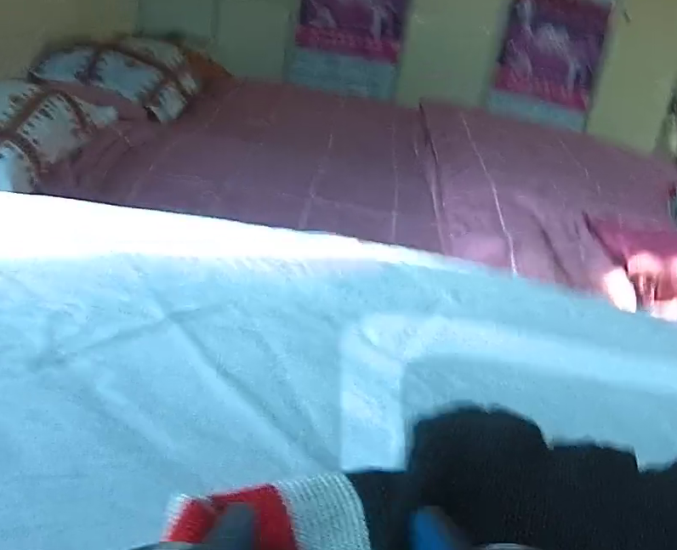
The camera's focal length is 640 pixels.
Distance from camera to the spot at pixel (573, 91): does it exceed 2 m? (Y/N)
Y
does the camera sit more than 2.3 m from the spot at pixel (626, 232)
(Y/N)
N
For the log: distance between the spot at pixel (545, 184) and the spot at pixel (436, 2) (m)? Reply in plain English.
They're about 1.27 m apart.
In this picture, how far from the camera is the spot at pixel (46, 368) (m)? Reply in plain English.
Its depth is about 0.20 m.
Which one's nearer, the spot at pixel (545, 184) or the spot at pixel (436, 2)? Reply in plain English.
the spot at pixel (545, 184)
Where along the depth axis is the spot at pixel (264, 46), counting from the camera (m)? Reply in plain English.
Close to 2.33 m.
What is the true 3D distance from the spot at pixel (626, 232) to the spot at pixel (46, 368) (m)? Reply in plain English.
Close to 1.09 m.
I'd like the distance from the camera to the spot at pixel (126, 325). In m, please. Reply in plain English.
0.23 m.
